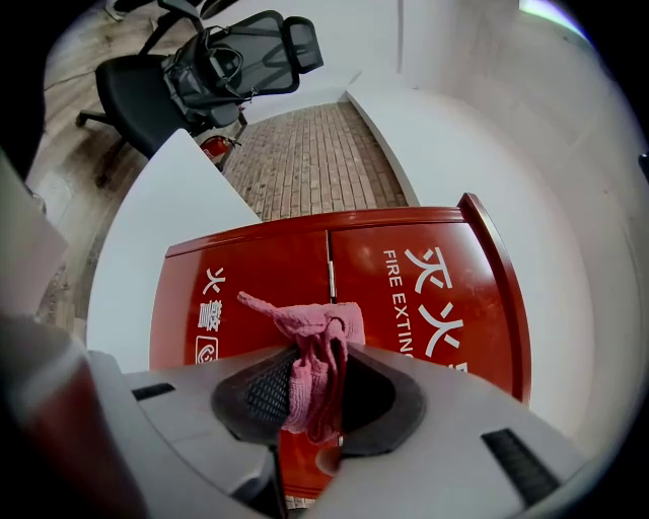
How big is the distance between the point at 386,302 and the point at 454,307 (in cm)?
6.9

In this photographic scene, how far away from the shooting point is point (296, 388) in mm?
76

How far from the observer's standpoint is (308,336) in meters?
0.09

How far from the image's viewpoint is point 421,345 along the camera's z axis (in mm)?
111

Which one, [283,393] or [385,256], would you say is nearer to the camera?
[283,393]

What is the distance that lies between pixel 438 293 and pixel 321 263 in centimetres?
12.0

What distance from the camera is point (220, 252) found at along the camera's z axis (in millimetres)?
184

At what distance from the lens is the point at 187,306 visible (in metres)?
0.16

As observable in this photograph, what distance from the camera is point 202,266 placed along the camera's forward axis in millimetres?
182

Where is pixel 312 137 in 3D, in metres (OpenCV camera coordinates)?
(-0.067, -1.122, 1.096)

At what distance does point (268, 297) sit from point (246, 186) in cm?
116.8

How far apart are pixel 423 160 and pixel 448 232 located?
2.819 ft

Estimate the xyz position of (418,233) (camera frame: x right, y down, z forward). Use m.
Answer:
(0.109, -0.037, 0.152)

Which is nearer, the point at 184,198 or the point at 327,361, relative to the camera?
the point at 327,361

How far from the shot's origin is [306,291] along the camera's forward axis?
0.487 feet

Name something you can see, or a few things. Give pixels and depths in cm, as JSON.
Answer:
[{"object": "boxy fire extinguisher box", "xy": [416, 279], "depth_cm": 13.4}]

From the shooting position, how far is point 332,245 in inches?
6.43

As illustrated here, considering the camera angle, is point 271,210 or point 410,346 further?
point 271,210
